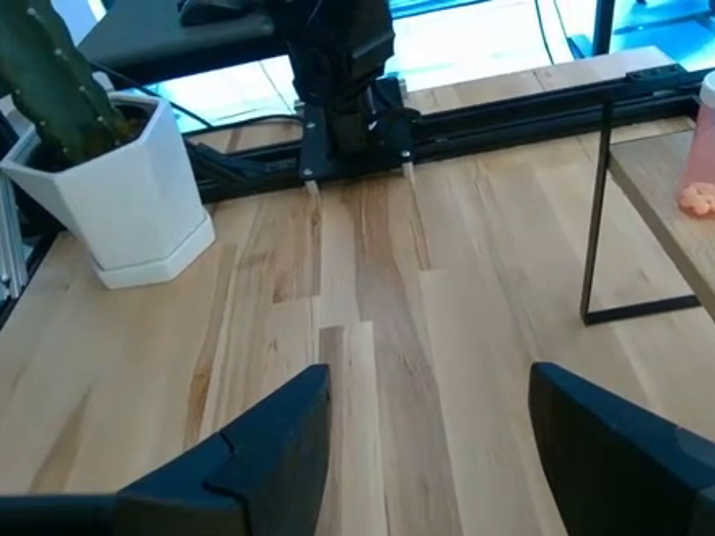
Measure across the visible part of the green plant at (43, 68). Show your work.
Actual span ≈ 5.8 cm
Opposite edges: (11, 93), (74, 46)
Span in pixels = √((74 − 11)² + (93 − 46)²) = 79 px
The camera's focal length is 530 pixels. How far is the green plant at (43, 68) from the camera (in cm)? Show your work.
Depth = focal length × actual span ÷ span in pixels = 530 × 5.8 ÷ 79 = 38.9 cm
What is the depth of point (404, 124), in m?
0.590
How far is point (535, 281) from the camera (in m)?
0.436
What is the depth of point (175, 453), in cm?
37.4
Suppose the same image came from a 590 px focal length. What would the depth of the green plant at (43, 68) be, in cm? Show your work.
Depth = focal length × actual span ÷ span in pixels = 590 × 5.8 ÷ 79 = 43.3 cm
